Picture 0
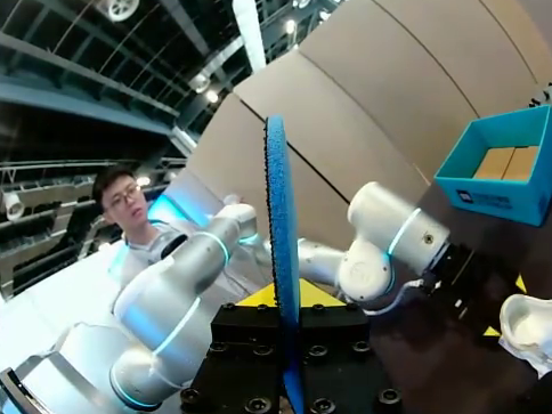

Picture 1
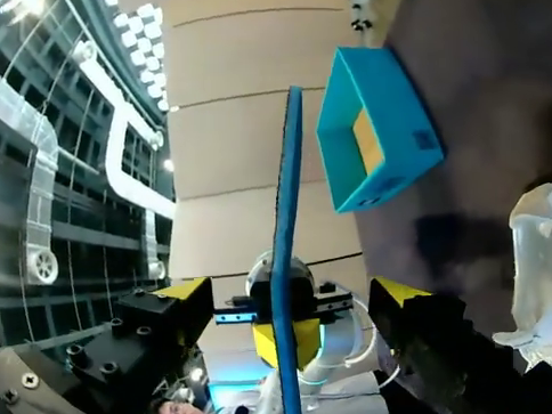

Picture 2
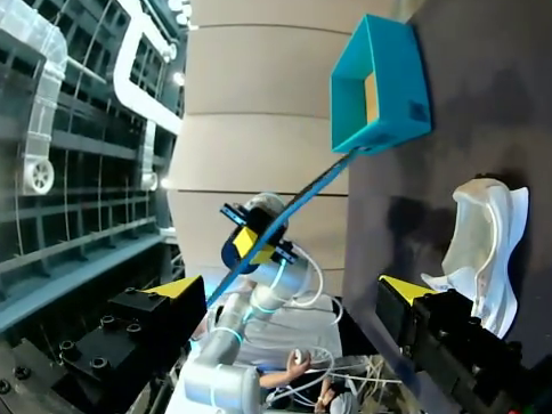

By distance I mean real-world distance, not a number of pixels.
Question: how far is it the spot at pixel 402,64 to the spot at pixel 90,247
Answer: 6.78 metres.

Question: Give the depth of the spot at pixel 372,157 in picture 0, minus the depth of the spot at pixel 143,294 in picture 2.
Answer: 1.60 metres.

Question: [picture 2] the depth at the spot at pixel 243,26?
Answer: 1.57 metres.

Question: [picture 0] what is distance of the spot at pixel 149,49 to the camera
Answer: 4.14 metres.

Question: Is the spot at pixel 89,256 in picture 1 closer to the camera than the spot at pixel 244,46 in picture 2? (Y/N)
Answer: N.

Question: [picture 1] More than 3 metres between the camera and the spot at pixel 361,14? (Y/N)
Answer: N.

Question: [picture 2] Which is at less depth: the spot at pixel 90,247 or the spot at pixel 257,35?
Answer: The spot at pixel 257,35.

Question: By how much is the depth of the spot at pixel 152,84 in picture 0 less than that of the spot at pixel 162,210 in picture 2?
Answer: 1.58 metres.

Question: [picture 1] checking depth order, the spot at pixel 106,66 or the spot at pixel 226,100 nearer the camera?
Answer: The spot at pixel 226,100.

